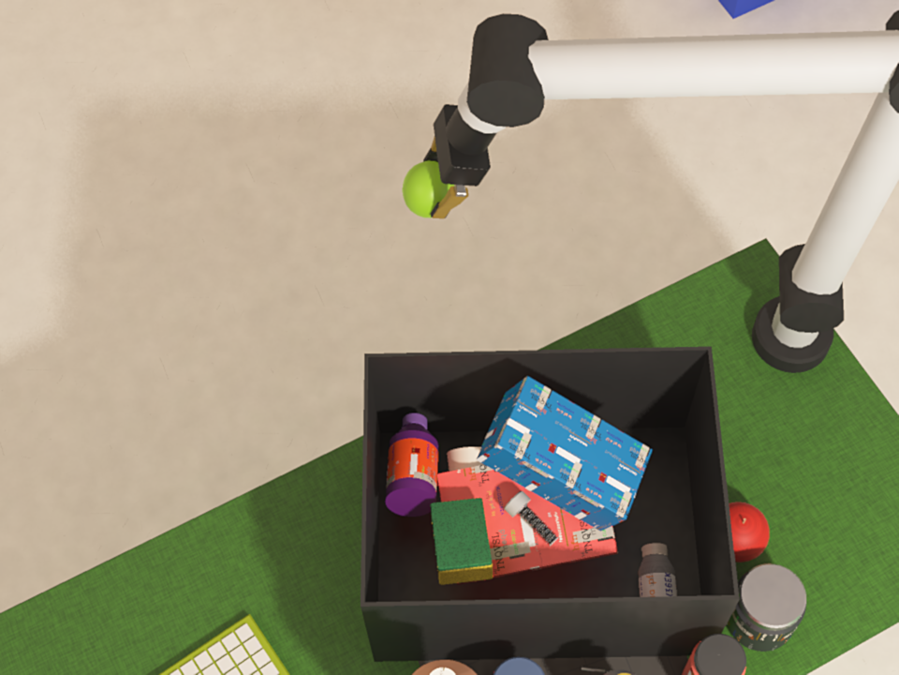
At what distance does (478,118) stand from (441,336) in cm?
121.2

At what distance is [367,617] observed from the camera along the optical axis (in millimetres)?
1562

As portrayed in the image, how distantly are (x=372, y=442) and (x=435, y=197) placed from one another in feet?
0.985

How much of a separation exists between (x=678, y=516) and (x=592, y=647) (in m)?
0.217

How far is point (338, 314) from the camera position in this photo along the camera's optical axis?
2691mm

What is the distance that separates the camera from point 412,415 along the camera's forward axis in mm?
1759

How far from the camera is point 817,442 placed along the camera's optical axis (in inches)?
72.52

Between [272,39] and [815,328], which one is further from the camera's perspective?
[272,39]

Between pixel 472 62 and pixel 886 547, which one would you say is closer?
pixel 472 62

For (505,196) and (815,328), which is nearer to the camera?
(815,328)

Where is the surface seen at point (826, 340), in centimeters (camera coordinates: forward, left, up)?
(187.0, -48.8, -0.4)

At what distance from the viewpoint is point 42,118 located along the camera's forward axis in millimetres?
2914

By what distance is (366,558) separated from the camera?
157.1 centimetres

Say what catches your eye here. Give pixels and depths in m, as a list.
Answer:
- jar (767, 607): 1.647 m
- box (565, 455): 1.601 m

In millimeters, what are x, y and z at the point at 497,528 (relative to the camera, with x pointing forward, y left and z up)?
(1688, -56, -223)

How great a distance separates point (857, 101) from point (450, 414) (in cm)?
147.1

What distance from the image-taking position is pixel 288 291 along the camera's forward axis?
2717 mm

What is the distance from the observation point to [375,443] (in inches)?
69.76
